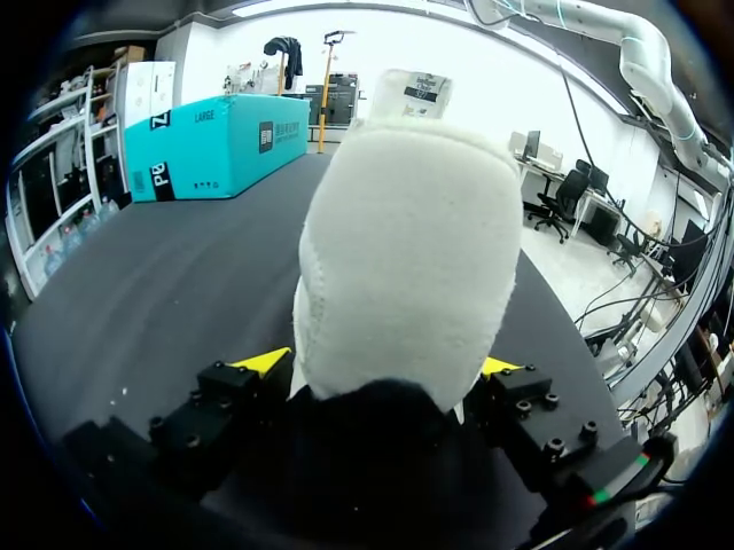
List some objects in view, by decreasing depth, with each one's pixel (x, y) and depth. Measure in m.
- white desk: [525, 166]; 2.346 m
- computer monitor: [531, 149]; 2.295 m
- black office chair: [560, 209]; 2.274 m
- teal cardboard box: [219, 147]; 0.253 m

